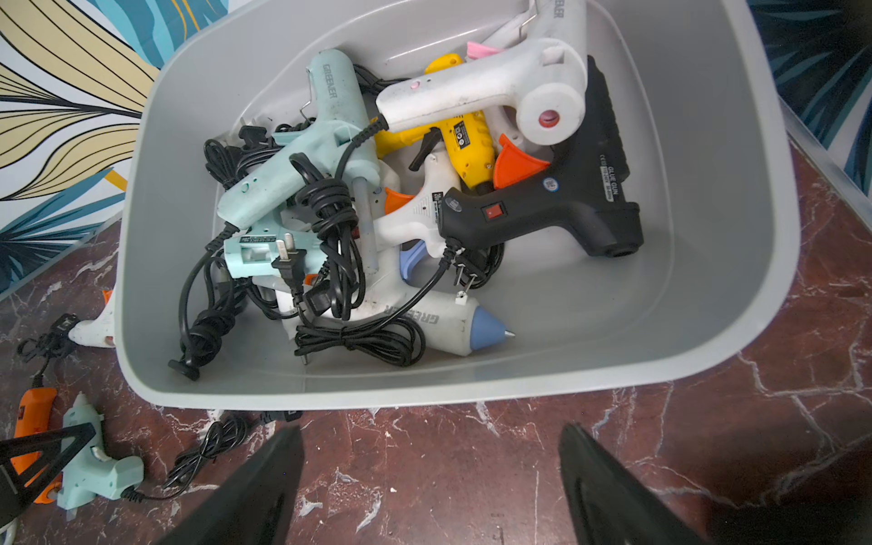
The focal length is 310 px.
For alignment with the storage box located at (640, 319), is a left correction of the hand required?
no
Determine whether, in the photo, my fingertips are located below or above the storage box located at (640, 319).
below
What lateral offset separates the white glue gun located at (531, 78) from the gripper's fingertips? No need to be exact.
right 6 centimetres
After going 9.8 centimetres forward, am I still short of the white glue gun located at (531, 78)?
yes
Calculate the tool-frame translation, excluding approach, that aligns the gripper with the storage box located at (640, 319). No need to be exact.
right 14 centimetres / down 3 centimetres
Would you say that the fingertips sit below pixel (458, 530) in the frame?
no
